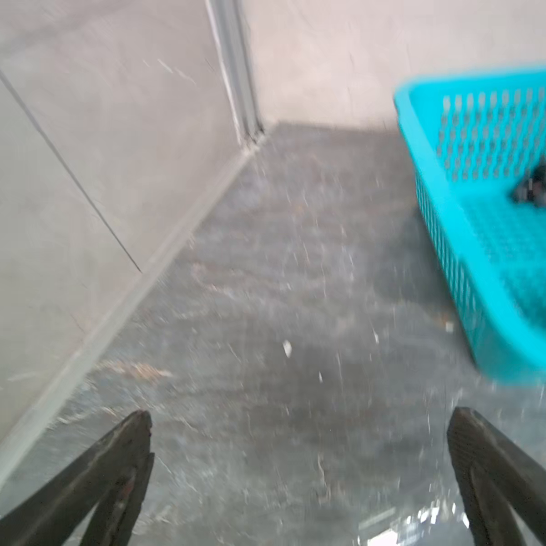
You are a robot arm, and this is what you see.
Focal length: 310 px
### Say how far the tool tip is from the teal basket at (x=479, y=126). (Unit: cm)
Something like 31.1cm.

